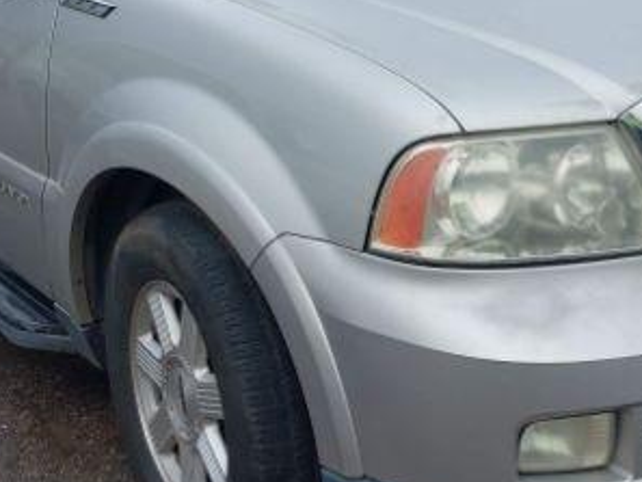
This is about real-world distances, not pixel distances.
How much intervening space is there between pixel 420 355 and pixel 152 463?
1.09m

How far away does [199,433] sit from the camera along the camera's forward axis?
250cm

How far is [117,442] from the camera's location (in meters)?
3.29

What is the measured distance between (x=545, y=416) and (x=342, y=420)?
372 millimetres

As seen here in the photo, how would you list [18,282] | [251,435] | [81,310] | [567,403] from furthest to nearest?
[18,282]
[81,310]
[251,435]
[567,403]

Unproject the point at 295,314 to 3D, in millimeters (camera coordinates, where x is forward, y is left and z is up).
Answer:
(2025, 45, -129)

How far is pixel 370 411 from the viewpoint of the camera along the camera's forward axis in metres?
1.96

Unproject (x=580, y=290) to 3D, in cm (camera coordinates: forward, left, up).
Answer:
(188, -43, -8)

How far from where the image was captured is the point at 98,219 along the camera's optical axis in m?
2.82

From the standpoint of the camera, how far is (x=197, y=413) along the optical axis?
247cm

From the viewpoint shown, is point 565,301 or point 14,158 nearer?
point 565,301

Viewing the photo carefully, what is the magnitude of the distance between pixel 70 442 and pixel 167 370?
2.82ft

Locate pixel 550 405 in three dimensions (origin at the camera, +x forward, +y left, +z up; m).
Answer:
(1.83, -0.37, -0.26)

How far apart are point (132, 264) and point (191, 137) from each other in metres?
0.39

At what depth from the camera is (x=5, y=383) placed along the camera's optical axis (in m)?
3.68

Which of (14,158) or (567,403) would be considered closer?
(567,403)

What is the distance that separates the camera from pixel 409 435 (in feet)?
6.34

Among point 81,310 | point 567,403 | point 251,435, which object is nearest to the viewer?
point 567,403

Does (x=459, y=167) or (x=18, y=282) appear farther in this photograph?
(x=18, y=282)

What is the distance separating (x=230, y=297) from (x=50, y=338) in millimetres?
1025

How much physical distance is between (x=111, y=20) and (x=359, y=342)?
1063mm

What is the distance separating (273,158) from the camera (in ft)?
6.87

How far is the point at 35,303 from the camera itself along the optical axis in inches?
129
